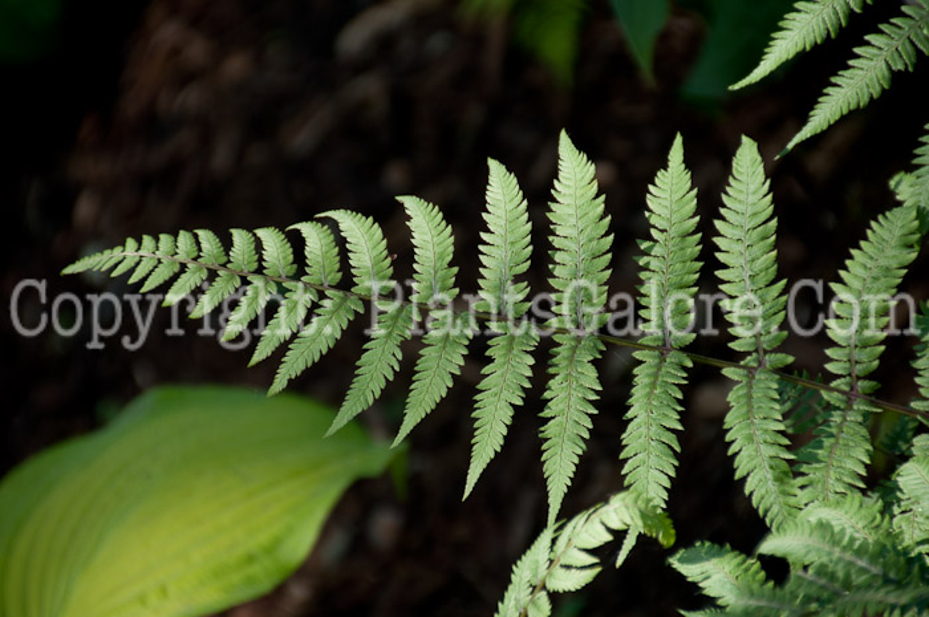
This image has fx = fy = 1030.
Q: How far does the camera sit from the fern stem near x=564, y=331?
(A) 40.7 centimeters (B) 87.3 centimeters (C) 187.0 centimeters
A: A
